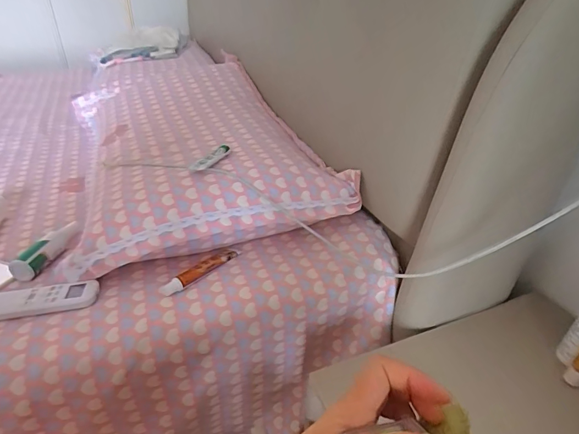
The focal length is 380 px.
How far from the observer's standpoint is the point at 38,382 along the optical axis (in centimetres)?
39.3

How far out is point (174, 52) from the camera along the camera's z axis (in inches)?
43.54

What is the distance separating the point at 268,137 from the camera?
2.200 ft

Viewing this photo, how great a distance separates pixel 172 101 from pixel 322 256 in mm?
507

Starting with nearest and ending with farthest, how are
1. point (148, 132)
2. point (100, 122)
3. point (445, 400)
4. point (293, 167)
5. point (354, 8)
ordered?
1. point (445, 400)
2. point (293, 167)
3. point (148, 132)
4. point (100, 122)
5. point (354, 8)

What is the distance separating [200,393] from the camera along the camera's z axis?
46.8 centimetres

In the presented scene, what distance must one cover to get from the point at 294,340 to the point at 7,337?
333 millimetres

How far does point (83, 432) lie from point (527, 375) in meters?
0.503

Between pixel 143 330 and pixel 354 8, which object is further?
pixel 354 8

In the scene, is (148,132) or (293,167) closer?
(293,167)

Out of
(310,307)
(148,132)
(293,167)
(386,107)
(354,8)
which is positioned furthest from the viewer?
(386,107)

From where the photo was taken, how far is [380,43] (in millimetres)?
1306

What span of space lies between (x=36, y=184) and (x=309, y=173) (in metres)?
0.541

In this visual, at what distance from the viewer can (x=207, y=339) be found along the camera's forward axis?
1.450ft

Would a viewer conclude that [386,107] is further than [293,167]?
Yes

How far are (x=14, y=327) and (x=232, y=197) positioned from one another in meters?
0.297

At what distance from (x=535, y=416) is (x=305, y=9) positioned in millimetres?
985

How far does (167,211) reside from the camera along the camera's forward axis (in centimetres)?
49.4

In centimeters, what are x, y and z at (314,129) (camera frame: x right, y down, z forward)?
(11.5, -40.6, 176.2)

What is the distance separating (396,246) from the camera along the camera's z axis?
55.0 centimetres

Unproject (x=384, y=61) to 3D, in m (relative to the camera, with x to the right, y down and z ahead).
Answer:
(0.351, -0.573, 1.396)

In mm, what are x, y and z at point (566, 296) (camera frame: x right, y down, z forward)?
(367, 105, 500)

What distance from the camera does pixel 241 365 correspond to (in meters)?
0.479
